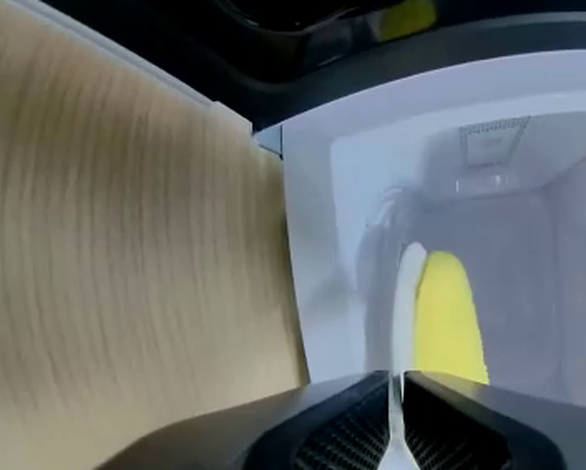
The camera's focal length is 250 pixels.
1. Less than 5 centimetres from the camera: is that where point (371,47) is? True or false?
false
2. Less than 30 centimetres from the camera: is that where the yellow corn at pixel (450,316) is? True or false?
true
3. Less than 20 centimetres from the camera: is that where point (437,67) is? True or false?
true
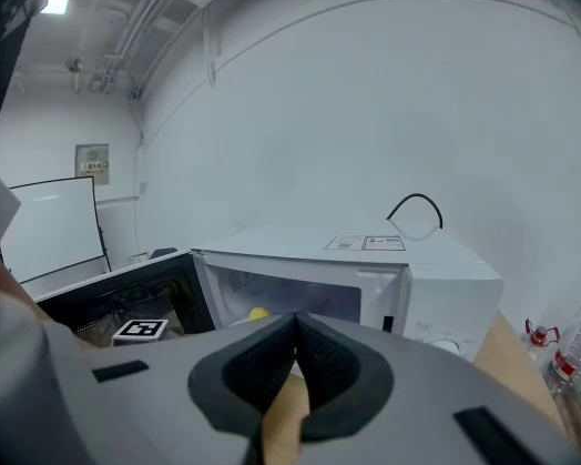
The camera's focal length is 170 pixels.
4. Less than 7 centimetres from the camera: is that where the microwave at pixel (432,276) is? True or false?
false
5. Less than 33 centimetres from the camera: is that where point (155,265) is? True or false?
true
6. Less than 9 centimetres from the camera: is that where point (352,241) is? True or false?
false
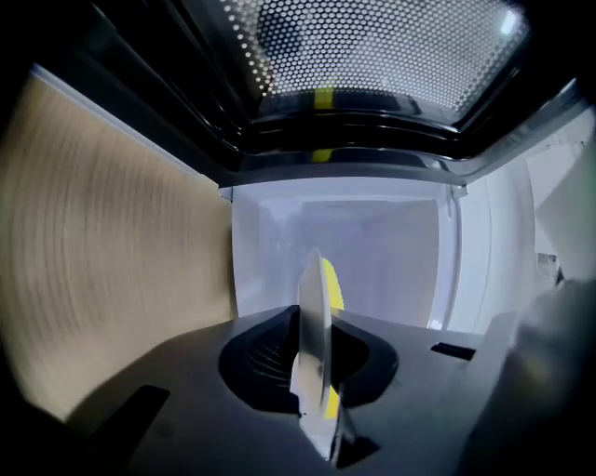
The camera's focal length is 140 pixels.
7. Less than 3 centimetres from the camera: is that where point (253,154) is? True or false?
false
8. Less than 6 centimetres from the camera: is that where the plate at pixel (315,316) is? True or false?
false
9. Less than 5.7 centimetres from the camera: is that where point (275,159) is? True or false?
false
